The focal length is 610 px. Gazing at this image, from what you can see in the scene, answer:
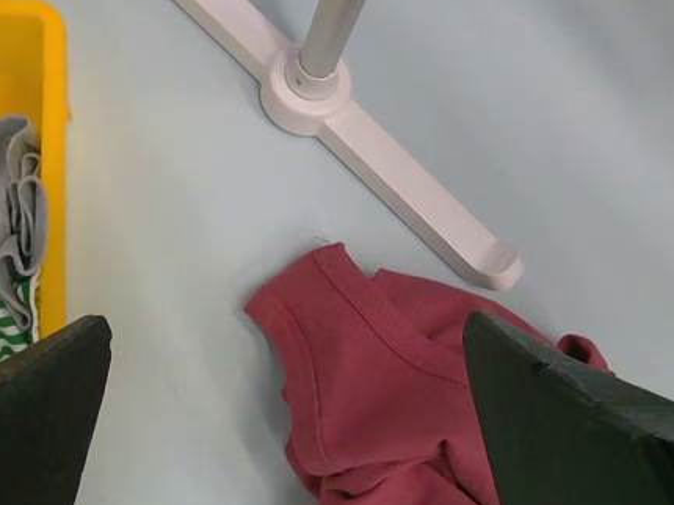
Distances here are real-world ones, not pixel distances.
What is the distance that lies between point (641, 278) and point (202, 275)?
0.313 meters

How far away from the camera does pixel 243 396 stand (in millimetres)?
364

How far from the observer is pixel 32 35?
345 mm

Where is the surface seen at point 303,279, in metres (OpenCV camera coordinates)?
(-0.020, 0.016, 0.362)

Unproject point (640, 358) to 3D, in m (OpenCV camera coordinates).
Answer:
(0.210, 0.073, 0.438)

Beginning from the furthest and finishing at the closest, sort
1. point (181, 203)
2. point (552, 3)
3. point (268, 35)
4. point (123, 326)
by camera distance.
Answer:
point (552, 3) > point (268, 35) > point (181, 203) > point (123, 326)

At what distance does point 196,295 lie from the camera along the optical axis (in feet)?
1.223

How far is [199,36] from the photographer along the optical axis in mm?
421

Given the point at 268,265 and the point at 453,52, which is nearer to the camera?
the point at 268,265

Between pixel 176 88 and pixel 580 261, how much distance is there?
1.006 ft

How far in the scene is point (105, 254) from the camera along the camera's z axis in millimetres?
365

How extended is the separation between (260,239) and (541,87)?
0.252 metres

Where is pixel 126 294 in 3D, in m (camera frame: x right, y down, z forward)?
(-0.128, 0.025, 0.363)

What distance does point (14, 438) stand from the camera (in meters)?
0.096

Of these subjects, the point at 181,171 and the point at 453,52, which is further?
the point at 453,52

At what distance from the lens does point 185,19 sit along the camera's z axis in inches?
16.58

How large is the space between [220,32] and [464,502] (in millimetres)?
326

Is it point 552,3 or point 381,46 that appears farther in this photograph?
point 552,3

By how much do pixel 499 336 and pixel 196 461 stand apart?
10.57 inches

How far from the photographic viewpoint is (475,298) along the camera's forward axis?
0.384 m

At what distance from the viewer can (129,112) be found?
15.48 inches

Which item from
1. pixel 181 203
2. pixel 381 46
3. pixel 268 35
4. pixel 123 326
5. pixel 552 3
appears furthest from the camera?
pixel 552 3

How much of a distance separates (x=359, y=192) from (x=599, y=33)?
0.836ft
